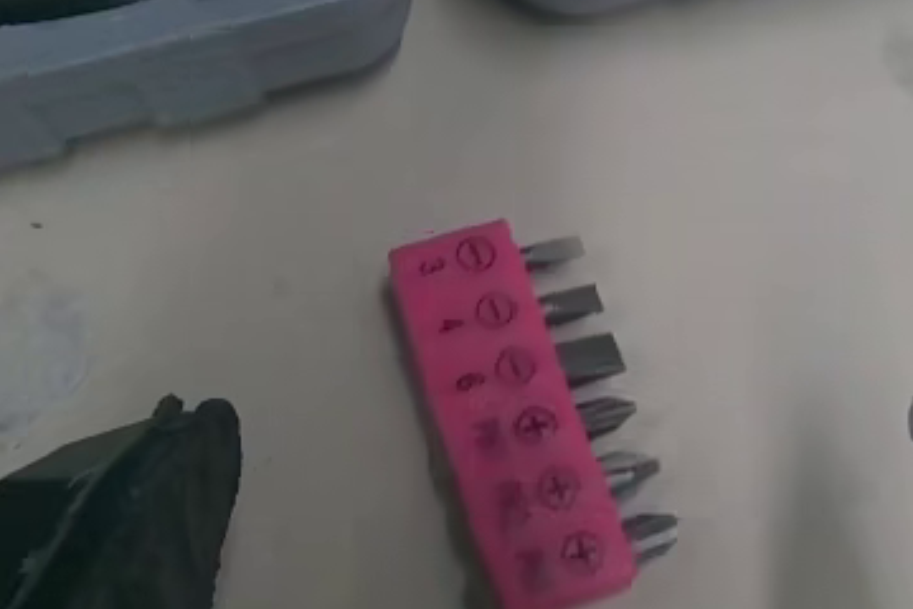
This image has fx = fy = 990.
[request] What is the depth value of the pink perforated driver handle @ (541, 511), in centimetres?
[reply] Close to 10.7cm.
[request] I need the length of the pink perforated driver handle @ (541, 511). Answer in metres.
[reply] I'd put the pink perforated driver handle @ (541, 511) at 0.045m.
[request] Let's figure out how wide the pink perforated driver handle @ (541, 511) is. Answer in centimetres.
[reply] Something like 1.5cm.
